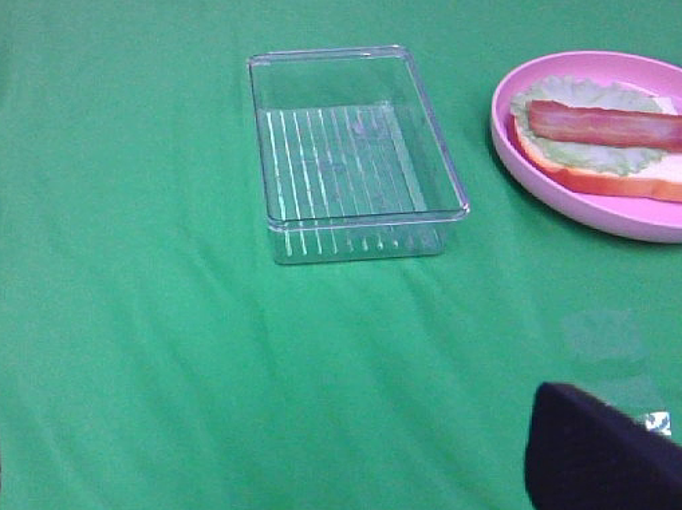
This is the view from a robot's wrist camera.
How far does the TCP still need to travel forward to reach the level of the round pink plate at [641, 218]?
12.8 in.
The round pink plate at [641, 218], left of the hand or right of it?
Right.
